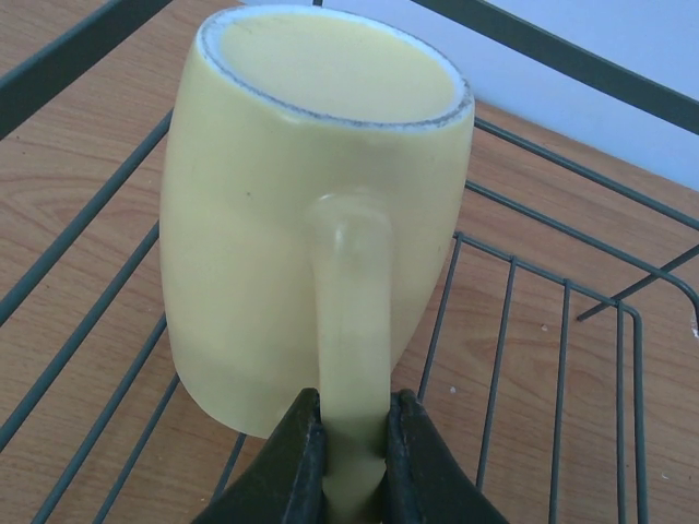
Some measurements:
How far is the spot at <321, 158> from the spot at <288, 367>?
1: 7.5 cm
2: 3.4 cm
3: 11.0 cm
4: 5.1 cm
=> 4
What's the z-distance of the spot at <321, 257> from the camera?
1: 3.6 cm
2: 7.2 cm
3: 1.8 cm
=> 2
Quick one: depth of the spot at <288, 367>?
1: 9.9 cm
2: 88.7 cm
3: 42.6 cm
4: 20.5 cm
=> 1
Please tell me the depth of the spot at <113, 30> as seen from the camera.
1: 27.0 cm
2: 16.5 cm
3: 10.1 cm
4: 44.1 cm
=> 3
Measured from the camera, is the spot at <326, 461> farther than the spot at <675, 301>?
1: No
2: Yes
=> 1
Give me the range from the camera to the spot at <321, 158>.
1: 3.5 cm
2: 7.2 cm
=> 2
